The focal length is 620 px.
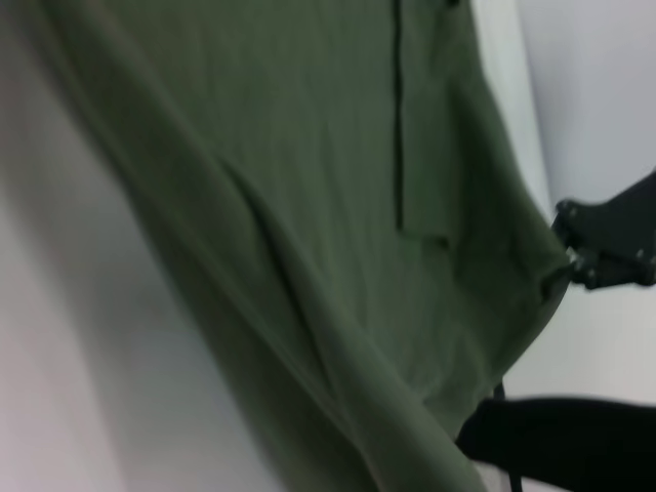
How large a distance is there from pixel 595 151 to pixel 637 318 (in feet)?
0.846

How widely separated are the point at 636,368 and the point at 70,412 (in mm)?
879

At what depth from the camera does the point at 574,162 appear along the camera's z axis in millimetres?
845

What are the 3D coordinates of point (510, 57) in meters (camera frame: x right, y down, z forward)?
(0.230, -0.233, 0.760)

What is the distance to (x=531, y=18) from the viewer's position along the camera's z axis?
0.829m

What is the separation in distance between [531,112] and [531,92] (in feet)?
0.091

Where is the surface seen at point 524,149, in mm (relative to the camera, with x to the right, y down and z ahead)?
(249, -124, 767)

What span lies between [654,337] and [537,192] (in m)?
0.313

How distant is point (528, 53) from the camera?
2.759ft

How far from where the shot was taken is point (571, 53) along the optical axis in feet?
2.678

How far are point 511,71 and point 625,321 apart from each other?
405 mm

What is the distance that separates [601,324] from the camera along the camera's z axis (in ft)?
2.917

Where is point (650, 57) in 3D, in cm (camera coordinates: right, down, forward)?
(40.6, -23.7, 77.5)

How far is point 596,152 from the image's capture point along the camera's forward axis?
83.0cm

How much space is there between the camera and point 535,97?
85.0cm

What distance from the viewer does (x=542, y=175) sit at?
33.20 inches

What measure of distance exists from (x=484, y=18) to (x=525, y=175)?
7.47 inches

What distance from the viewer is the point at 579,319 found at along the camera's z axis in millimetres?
865
